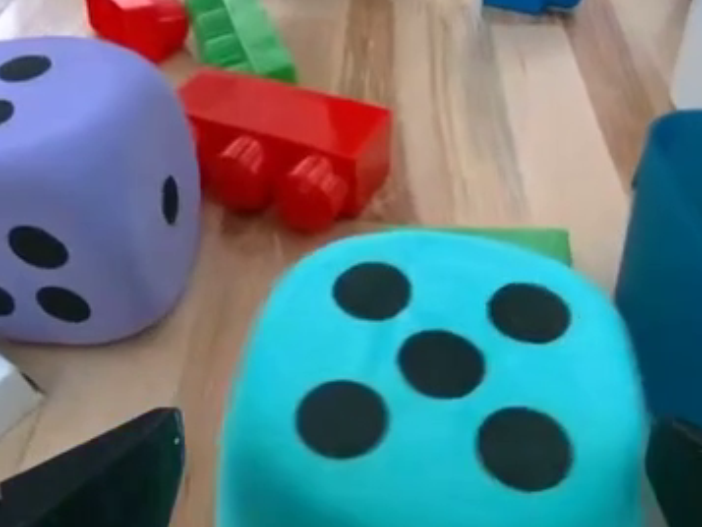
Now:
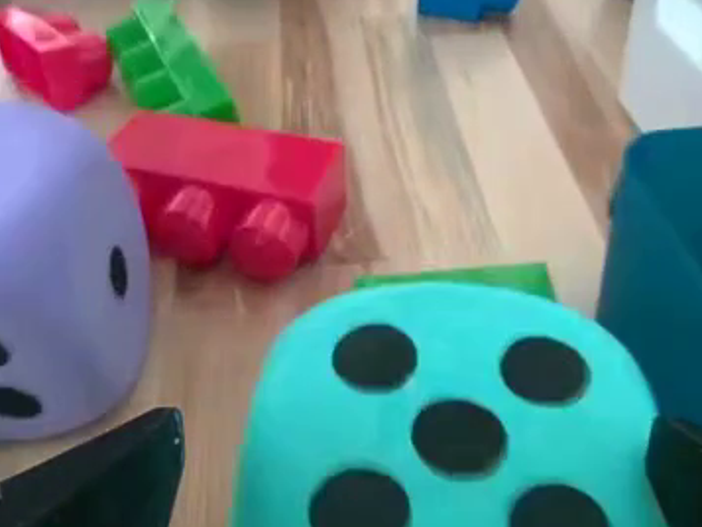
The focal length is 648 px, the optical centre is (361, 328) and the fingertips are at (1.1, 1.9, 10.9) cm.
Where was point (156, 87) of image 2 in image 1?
[225, 48]
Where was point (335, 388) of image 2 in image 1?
[332, 314]
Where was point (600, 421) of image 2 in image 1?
[575, 359]
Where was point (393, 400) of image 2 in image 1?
[384, 328]
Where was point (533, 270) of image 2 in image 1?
[553, 236]
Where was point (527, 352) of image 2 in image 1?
[515, 297]
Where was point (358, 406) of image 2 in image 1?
[352, 330]
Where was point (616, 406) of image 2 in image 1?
[592, 347]
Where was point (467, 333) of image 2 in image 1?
[461, 276]
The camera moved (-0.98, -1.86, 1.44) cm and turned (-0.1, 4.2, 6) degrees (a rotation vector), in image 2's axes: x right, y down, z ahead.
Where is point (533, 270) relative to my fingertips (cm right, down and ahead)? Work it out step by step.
Same point in image 1: (553, 236)
Lens distortion: small
Without the rotation = (553, 236) rotated by (0.1, -4.2, -6) degrees = (492, 220)
Disparity in y = 220 - 270 = -50 px
Pixels from centre = 220 - 328 = -108 px
Depth = (focal length * move down - pixels from centre * move ahead) / disparity = (648 * (-1.86) - (-108) * 1.44) / (-50) = (-1205.28 - (-155.52)) / (-50) = -1049.76 / (-50) = 21.0 cm
Right of the camera = (x - centre x) * depth / focal length = (533 - 361) * 21.0 / 648 = 5.6 cm
Down from the camera = (y - centre y) * depth / focal length = (270 - 328) * 21.0 / 648 = -1.9 cm
Offset = (right, down, depth) - fingertips = (5.6, -1.9, 21.0) - (1.1, 1.9, 10.9) = (4.5, -3.8, 10.1) cm
Between the fingers? no
